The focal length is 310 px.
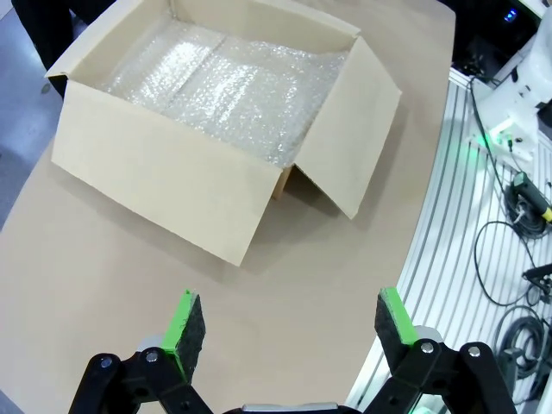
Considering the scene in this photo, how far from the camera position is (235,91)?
18.17 inches

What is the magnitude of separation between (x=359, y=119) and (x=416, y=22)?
1.383 ft

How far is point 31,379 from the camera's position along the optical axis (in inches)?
12.42

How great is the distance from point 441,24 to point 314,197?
1.905ft

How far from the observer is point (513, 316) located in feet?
1.798

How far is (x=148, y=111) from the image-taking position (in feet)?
1.122

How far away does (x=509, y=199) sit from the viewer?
0.626m

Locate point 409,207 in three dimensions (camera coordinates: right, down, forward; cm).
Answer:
(20.1, -0.6, 44.3)

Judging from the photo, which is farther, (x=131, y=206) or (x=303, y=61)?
(x=303, y=61)

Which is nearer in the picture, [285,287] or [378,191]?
[285,287]

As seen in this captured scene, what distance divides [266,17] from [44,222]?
47.7 cm

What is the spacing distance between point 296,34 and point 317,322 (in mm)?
434

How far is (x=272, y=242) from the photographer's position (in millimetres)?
411

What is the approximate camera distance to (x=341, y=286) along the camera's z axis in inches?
15.82

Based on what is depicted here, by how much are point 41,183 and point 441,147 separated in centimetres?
81.8

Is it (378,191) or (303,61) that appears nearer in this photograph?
(378,191)

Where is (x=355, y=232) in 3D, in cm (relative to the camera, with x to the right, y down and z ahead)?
(11.1, 2.9, 42.5)

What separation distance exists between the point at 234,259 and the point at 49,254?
285 mm

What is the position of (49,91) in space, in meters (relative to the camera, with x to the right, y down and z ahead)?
(-1.416, -0.750, 1.489)

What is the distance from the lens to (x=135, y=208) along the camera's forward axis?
0.378 m

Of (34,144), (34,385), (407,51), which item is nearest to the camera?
(34,385)

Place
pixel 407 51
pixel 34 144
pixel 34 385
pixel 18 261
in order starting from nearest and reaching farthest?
pixel 34 385 < pixel 18 261 < pixel 407 51 < pixel 34 144

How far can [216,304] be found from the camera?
38.2 centimetres
